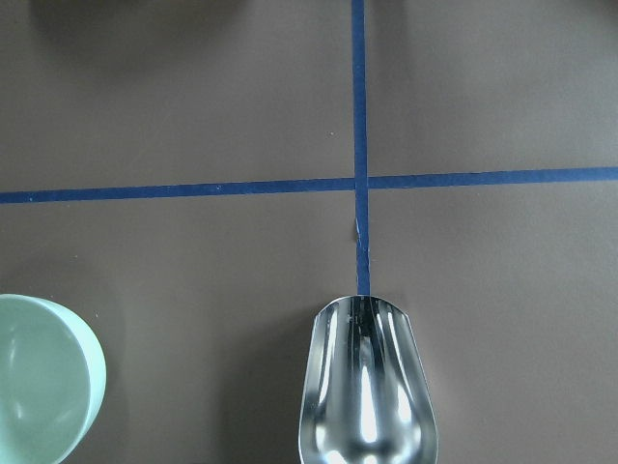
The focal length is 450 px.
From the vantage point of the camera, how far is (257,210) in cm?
36.9

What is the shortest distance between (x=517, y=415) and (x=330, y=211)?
0.212 metres

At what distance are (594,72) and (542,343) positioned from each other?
0.213 m

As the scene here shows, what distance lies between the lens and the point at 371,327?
13.41 inches

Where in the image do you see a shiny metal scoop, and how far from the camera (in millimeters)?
(364,388), 328 millimeters

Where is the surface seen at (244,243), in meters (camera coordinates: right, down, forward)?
(-0.054, 0.010, 0.369)

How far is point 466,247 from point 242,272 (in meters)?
0.180

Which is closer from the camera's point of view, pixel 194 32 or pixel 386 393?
pixel 386 393

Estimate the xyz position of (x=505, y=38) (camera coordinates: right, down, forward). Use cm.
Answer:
(15.4, -15.2, 35.2)

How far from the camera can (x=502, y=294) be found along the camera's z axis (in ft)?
1.131

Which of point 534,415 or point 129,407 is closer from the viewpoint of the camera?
point 534,415

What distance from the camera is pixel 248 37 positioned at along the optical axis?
0.376m

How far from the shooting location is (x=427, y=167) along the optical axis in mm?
355

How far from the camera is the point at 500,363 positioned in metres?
0.343

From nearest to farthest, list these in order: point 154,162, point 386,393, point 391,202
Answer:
point 386,393
point 391,202
point 154,162

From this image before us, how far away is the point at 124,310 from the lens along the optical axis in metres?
0.379

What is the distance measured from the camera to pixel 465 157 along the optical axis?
352 mm

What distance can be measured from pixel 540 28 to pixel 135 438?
0.466 meters
